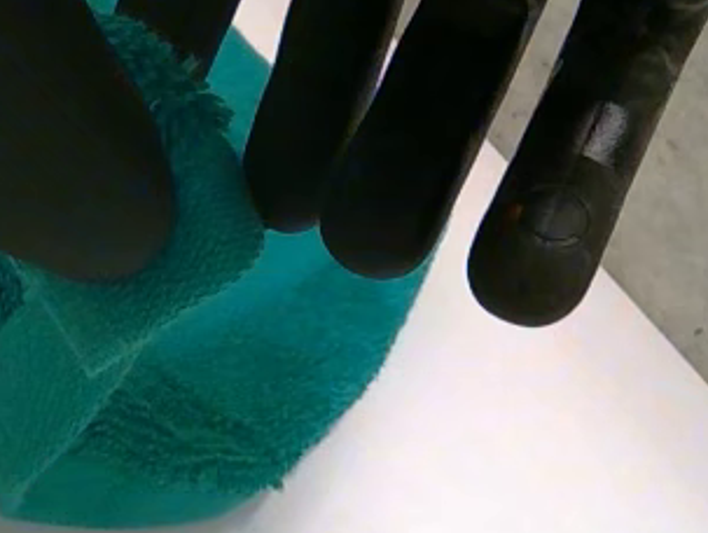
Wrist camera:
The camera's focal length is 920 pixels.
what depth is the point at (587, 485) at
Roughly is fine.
391 mm
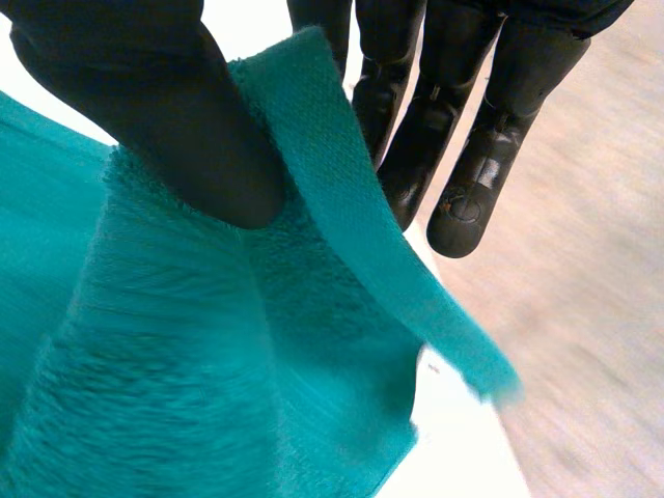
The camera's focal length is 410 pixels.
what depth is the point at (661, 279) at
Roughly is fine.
511 mm
